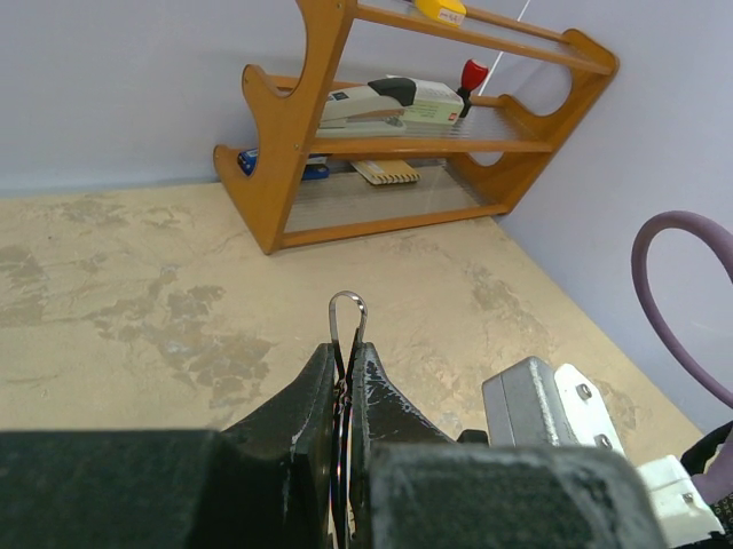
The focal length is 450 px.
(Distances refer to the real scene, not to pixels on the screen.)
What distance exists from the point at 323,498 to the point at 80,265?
47.0cm

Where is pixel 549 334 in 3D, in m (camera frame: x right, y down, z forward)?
(0.251, 0.080, 0.630)

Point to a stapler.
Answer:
(389,104)

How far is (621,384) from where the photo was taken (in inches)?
23.96

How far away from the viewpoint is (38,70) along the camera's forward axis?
0.44 meters

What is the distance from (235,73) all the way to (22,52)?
0.21 metres

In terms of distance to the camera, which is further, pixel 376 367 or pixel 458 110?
pixel 458 110

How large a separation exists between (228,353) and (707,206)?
0.63m

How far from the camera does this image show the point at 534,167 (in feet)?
2.51

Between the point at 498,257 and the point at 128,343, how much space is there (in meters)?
0.54

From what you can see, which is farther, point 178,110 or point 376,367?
point 178,110

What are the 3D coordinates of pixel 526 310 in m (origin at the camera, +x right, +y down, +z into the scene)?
(0.225, 0.047, 0.650)

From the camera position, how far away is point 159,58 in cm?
49.5

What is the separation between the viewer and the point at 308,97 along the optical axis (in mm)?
413

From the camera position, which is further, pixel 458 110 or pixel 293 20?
pixel 458 110

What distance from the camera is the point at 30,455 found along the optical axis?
0.03 meters

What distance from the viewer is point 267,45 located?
1.800 ft

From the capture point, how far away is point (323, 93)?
0.40 meters

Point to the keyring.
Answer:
(346, 296)
